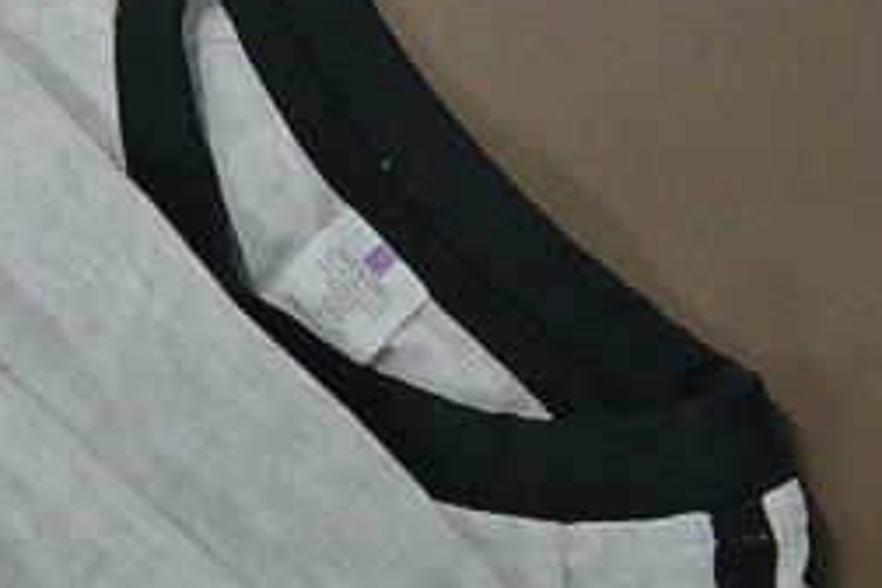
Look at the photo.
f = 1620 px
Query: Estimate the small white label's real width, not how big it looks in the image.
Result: 2.6 cm
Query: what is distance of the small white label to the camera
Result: 33.4 cm
